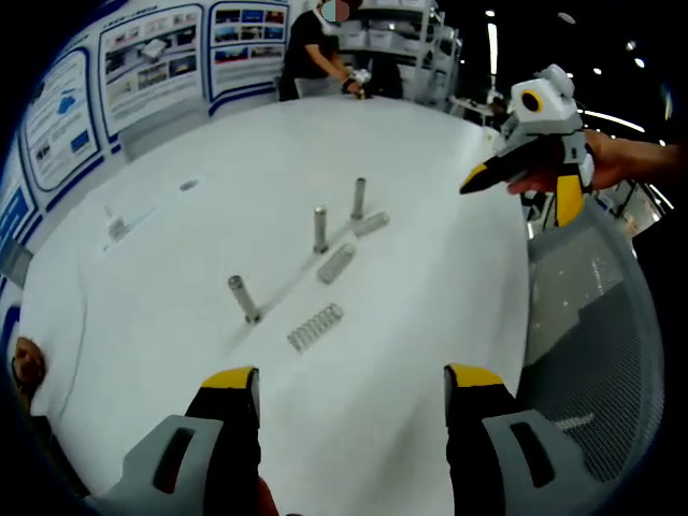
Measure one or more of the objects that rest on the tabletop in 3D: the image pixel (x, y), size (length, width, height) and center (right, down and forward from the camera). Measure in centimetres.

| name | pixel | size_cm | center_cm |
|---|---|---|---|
| metal rod | [235, 283] | [1.2, 1.0, 5.7] | [-8.1, 3.7, 17.4] |
| metal rod | [320, 245] | [1.2, 0.7, 5.5] | [-2.4, -2.6, 23.8] |

